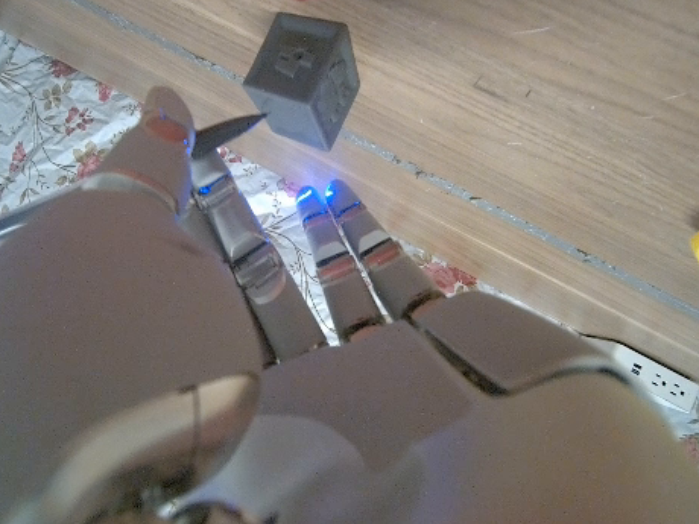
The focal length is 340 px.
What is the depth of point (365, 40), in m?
0.215
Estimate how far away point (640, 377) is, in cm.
51.4
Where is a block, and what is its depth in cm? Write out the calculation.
Pixel: (301, 81)
Edge pixels: (258, 53), (355, 99)
Apparent span = √((355 − 258)² + (99 − 53)²) = 107 px
Actual span ≈ 7.4 cm
Distance = focal length × actual span ÷ apparent span = 340 × 7.4 ÷ 107 = 23.5 cm
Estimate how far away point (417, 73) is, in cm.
21.8
